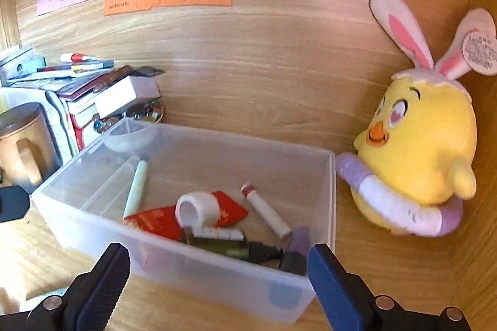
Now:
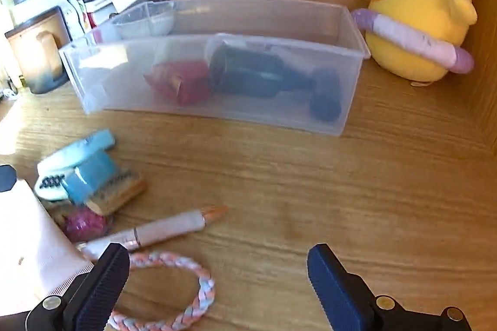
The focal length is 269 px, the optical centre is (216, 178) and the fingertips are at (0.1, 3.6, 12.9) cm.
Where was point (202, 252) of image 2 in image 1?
out of view
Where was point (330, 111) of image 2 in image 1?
[289, 298]
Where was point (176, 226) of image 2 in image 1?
out of view
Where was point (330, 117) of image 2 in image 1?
[287, 304]
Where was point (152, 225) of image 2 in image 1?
out of view
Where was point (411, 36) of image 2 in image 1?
[396, 209]
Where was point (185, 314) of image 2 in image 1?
out of view
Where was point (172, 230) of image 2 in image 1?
out of view
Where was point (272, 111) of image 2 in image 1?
[231, 292]
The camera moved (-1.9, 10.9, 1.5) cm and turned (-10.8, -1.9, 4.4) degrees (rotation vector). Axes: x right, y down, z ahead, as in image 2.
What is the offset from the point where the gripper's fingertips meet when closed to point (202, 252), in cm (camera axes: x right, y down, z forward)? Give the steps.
In image 1: out of view, so can't triangulate
Depth by eye ≈ 14.5 cm
Right of the camera = (x − centre x) × depth / focal length = (202 − 216) × 14.5 / 269 = -0.8 cm
Down from the camera = (y − centre y) × depth / focal length = (252 − 178) × 14.5 / 269 = 4.0 cm
From the fingertips = (right, down, depth) − fingertips = (-0.8, 4.0, 14.5) − (0.1, 3.6, 12.9) = (-0.9, 0.4, 1.6) cm
Would the fingertips close on that exact spot? maybe
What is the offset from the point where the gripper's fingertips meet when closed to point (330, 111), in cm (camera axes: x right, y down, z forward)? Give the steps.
In image 1: (289, 298)
Lens distortion: too large to triangulate
Depth by eye ≈ 18.1 cm
Right of the camera ≈ 8.4 cm
Down from the camera ≈ -4.9 cm
From the fingertips = (right, down, depth) − fingertips = (8.4, -4.9, 18.1) − (0.1, 3.6, 12.9) = (8.3, -8.5, 5.2) cm
Would the fingertips close on that exact spot? no
